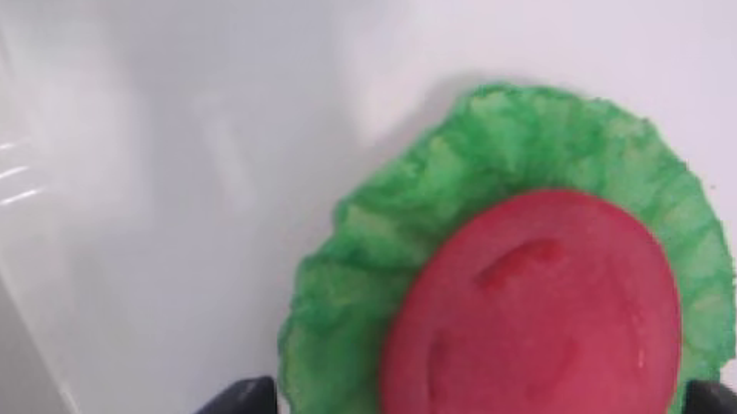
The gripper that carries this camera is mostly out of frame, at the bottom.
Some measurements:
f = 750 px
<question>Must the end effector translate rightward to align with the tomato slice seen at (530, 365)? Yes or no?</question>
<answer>Yes</answer>
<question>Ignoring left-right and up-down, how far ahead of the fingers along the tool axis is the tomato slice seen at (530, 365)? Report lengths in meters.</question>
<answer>0.040 meters</answer>
